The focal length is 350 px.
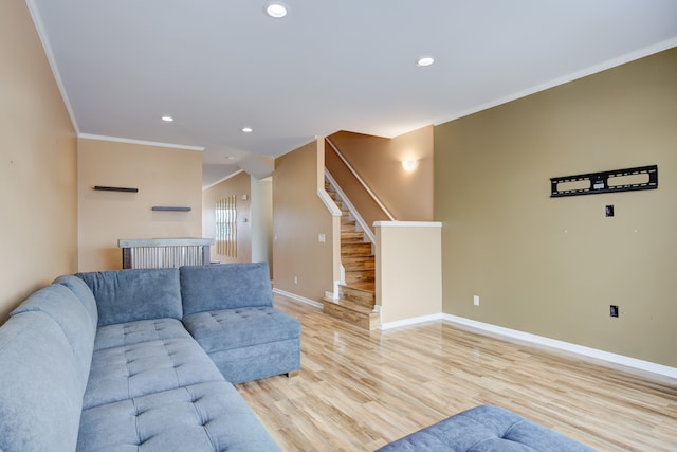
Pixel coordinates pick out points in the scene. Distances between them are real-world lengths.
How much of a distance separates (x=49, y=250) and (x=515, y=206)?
4.54 meters

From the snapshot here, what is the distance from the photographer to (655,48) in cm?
290

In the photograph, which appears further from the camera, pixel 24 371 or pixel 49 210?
pixel 49 210

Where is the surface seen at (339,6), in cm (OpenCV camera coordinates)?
(0, -144, 232)

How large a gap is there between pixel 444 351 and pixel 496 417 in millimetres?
2186

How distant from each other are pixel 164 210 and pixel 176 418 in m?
5.06

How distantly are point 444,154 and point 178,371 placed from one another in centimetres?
406

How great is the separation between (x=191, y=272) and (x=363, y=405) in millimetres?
1844

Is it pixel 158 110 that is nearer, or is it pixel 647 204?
pixel 647 204

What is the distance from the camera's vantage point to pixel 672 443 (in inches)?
78.6

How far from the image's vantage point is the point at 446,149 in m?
4.72

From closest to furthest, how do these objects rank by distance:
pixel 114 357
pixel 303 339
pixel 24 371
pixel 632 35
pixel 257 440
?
pixel 24 371 → pixel 257 440 → pixel 114 357 → pixel 632 35 → pixel 303 339

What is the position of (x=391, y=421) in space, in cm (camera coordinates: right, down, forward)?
(33, 123, 222)

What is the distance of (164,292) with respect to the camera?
295 cm

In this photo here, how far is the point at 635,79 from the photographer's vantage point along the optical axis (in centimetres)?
306

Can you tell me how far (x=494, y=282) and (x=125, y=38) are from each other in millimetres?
4263

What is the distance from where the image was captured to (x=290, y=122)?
472cm

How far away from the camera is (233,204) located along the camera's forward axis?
9.44 metres

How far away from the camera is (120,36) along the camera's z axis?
2641mm

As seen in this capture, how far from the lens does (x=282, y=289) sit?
655 cm

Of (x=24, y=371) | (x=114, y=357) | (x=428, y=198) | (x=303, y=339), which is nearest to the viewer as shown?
(x=24, y=371)

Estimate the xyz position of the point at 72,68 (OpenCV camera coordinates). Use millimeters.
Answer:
(-2362, -1399, 3143)

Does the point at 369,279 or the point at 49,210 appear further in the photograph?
the point at 369,279
